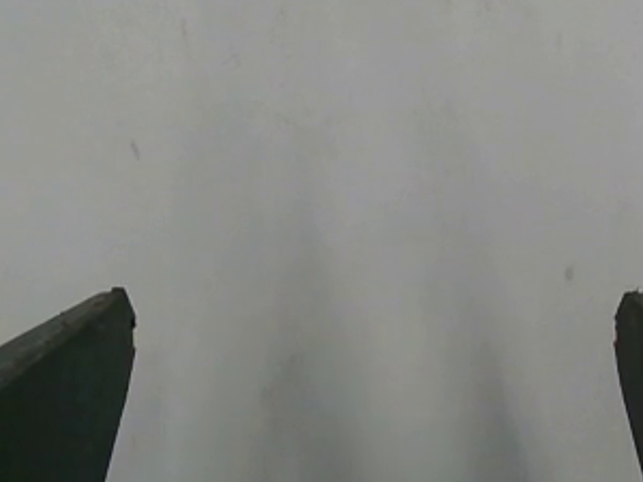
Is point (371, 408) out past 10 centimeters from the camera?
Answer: yes
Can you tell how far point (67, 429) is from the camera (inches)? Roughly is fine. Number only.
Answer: 5
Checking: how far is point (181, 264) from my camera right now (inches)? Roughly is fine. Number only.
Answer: 11
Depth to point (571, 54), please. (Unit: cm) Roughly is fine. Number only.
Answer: 29
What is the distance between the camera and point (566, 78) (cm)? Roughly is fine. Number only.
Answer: 28
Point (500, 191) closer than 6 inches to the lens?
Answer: no
